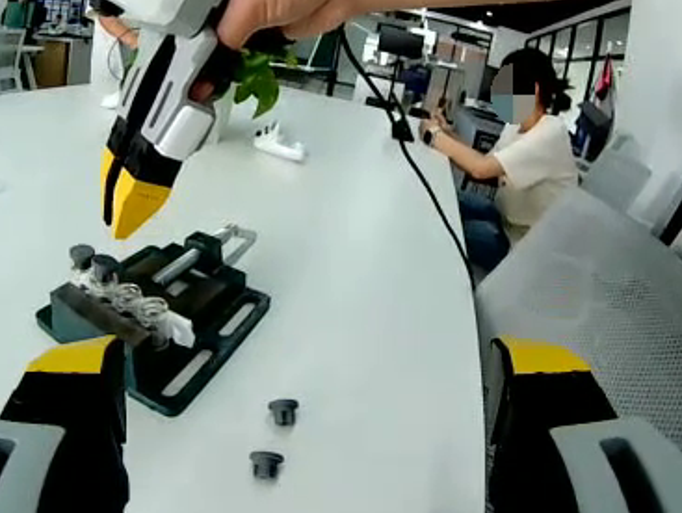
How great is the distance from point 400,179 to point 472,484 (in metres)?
0.650

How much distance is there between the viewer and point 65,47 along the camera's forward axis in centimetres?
305.0

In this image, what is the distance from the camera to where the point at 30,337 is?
216 mm

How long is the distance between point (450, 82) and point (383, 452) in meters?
4.657

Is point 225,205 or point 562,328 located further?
point 225,205

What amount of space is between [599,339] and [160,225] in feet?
1.476

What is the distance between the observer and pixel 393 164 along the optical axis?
2.918 ft

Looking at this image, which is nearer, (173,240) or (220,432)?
(220,432)

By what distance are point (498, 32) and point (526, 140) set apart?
484.8cm

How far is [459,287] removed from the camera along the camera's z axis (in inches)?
17.68

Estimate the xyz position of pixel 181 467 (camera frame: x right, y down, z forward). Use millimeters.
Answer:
(-84, 125, 187)

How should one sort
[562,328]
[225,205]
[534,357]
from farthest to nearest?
[225,205], [562,328], [534,357]

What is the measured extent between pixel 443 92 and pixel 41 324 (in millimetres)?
4631

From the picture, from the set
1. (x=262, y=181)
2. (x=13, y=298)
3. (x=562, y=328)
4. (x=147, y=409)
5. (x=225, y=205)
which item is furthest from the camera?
(x=262, y=181)

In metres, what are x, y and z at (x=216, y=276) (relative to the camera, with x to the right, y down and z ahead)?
(-0.103, 0.018, 0.318)

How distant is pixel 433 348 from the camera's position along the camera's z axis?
13.45 inches

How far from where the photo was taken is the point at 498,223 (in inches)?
49.10

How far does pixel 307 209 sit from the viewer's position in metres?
0.548

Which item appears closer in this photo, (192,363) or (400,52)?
(192,363)

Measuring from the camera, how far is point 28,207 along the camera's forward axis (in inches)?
13.83

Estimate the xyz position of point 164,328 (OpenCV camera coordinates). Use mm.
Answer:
(-109, 49, 228)

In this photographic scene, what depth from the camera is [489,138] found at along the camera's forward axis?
2405 millimetres

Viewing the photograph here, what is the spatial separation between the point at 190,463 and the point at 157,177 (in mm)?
167
